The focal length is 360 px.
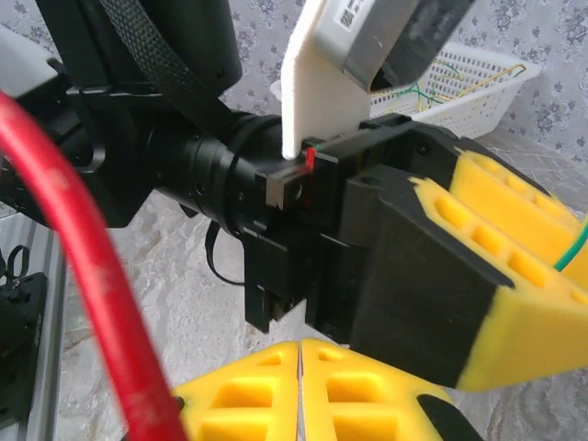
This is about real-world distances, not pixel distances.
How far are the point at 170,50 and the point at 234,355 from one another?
293 millimetres

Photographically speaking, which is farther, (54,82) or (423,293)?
(54,82)

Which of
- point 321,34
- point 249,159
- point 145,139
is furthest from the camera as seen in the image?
point 145,139

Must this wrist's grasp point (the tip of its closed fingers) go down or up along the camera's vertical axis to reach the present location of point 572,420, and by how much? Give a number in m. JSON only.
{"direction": "down", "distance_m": 0.115}

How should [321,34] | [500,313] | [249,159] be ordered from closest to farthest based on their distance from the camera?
[500,313]
[321,34]
[249,159]

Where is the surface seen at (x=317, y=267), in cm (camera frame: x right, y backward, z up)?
(0.7, -11.7, -1.5)

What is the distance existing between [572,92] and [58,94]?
0.622 meters

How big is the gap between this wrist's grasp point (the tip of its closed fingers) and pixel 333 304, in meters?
0.030

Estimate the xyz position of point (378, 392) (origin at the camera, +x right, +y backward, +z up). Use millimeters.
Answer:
(16, -69, -33)

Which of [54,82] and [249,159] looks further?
[54,82]

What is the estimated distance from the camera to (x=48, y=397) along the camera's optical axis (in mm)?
337

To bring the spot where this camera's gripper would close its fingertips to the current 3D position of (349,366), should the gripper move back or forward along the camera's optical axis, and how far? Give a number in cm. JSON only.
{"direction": "back", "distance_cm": 1.8}

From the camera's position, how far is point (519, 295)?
3.05 inches

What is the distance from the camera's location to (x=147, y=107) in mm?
148

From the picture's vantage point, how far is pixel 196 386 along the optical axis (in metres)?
0.068

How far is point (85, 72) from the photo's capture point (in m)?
0.146

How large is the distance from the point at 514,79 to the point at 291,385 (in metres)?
0.580

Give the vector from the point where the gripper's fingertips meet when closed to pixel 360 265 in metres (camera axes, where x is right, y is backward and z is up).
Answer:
(0.018, -0.013, 0.022)

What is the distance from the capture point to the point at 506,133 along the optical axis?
59.1 centimetres

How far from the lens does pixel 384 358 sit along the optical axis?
0.105 m

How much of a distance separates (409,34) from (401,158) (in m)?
0.048

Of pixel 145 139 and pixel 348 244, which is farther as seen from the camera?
pixel 145 139

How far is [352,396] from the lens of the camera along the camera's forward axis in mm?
73

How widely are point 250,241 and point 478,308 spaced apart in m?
0.066

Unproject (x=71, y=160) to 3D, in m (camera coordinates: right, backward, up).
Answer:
(-0.106, -0.168, 0.029)

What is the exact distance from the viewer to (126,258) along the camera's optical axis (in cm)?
47.4

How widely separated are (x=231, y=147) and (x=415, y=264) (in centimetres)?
8.6
